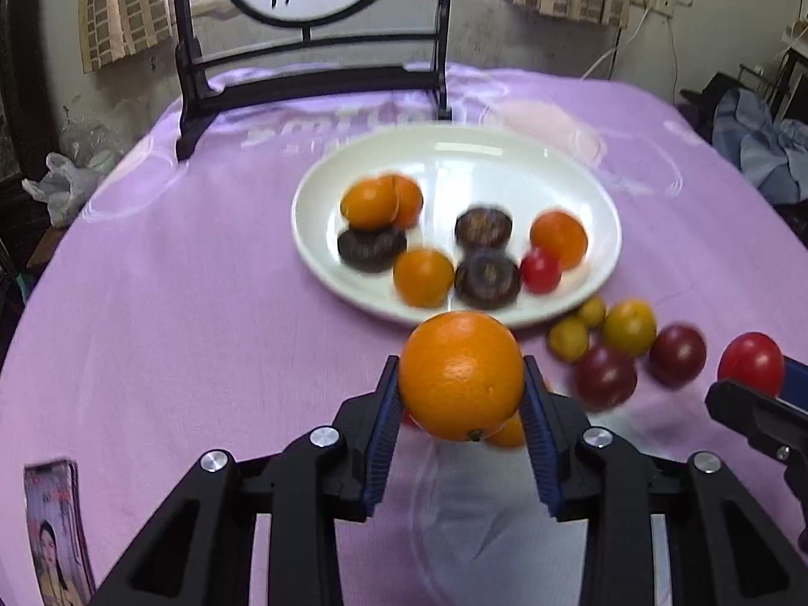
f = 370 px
depth reading for the white plate at (463, 167): 351 millimetres.
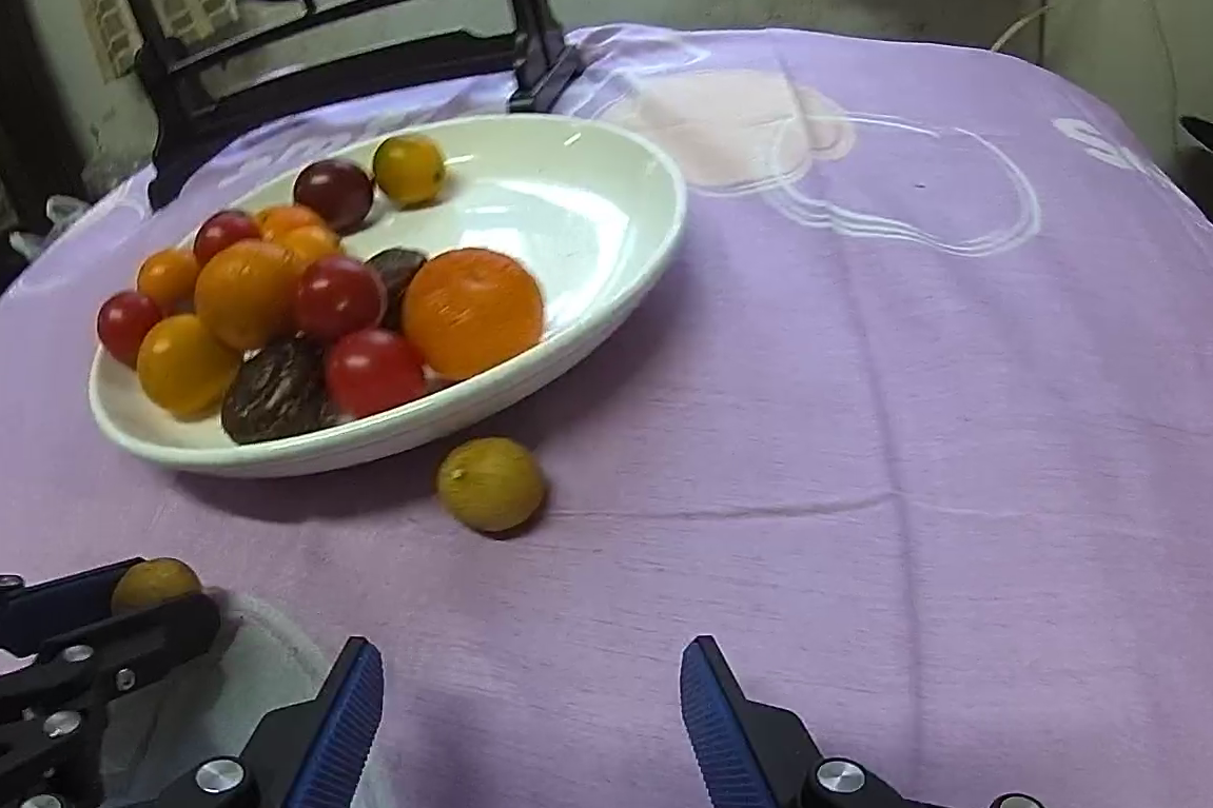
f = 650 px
depth reading for the red tomato at (374, 370): 181 millimetres.
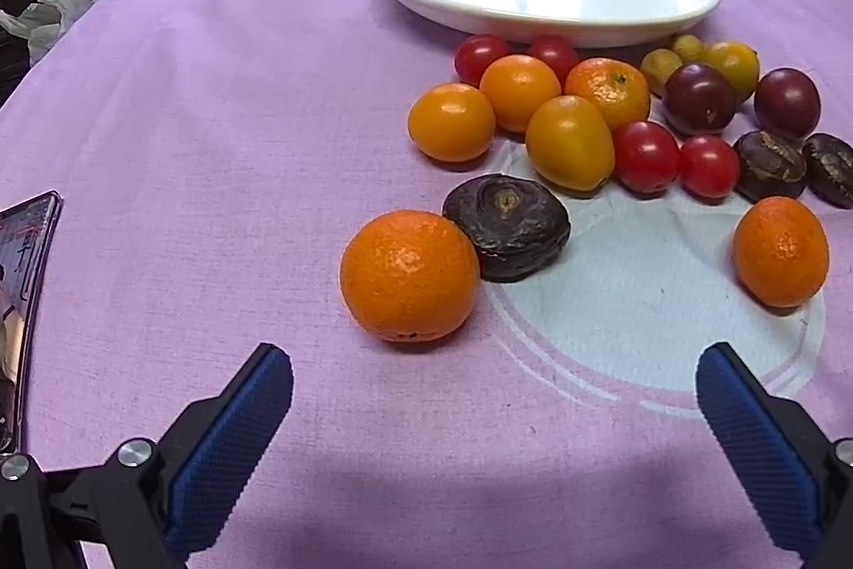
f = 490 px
depth reading for the tangerine at (409, 272): 142 millimetres.
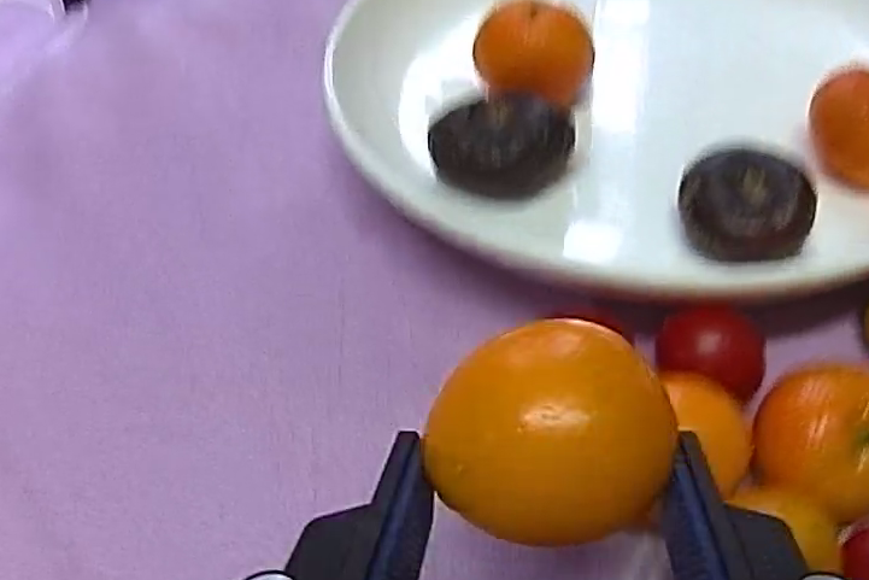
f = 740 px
depth reading for the white plate at (718, 24): 318 millimetres.
